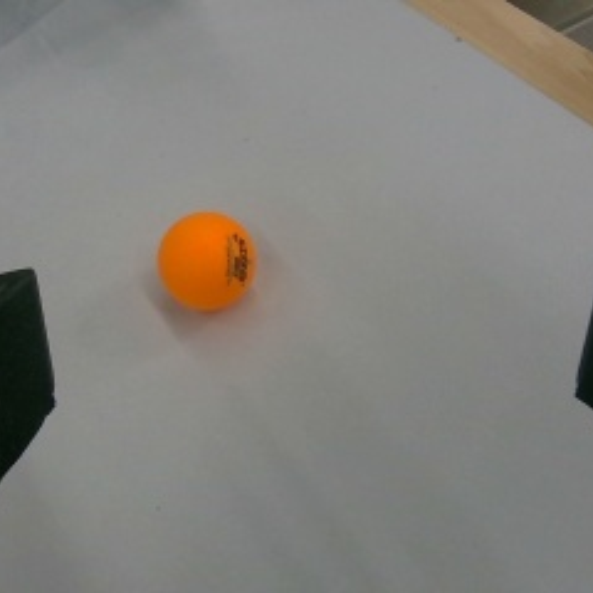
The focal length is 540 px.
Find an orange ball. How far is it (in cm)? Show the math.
Location: (208, 260)
Opposite edges: (185, 219), (228, 305)
Size in pixels = sqrt((228 - 185)^2 + (305 - 219)^2) = 96 px
Real size ≈ 3.8 cm
Distance from the camera = focal length * real size / size in pixels = 540 * 3.8 / 96 = 21.4 cm
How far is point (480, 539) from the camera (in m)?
0.189
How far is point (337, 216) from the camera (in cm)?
26.5
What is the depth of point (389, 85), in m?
0.319
